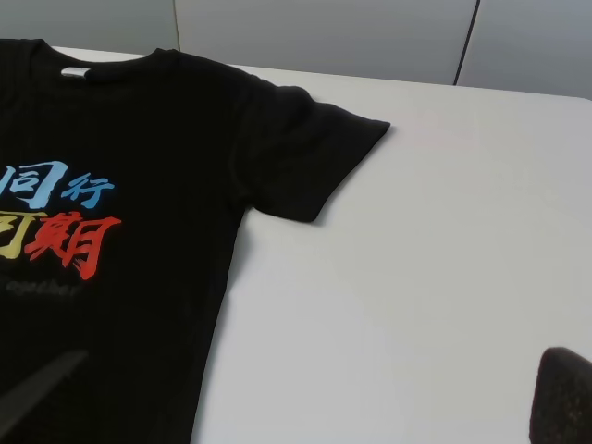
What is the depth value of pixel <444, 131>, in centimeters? About 59.5 cm from the camera.
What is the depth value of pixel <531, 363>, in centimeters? About 40.7 cm from the camera.
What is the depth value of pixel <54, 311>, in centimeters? About 42.5 cm from the camera.
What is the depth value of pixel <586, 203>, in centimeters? About 52.4 cm from the camera.
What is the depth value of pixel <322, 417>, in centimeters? About 37.6 cm from the camera.
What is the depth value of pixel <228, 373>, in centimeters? About 39.7 cm from the camera.
